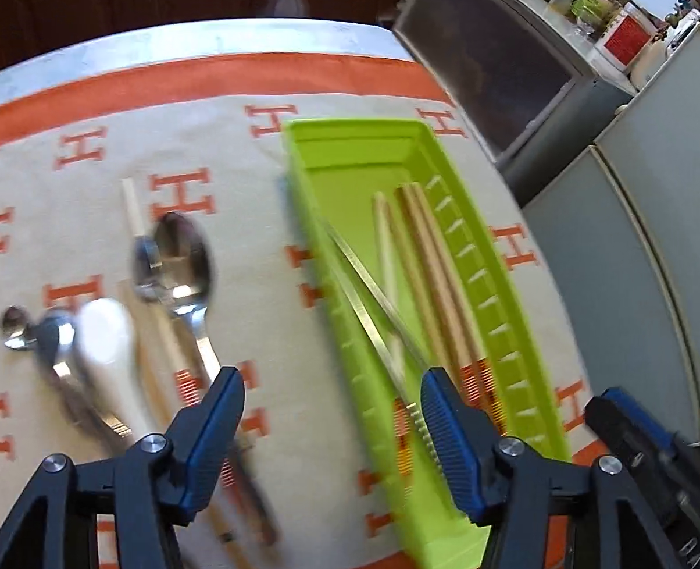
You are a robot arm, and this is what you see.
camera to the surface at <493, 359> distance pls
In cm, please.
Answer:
Approximately 23.7 centimetres.
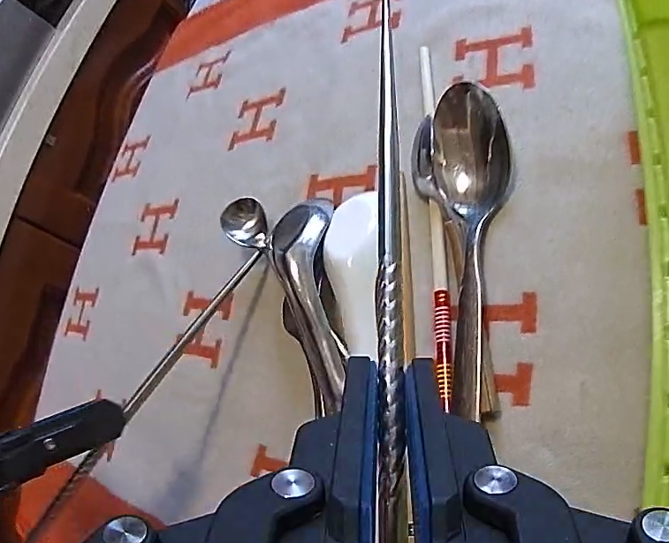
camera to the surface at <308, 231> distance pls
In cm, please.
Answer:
Approximately 26.2 centimetres.
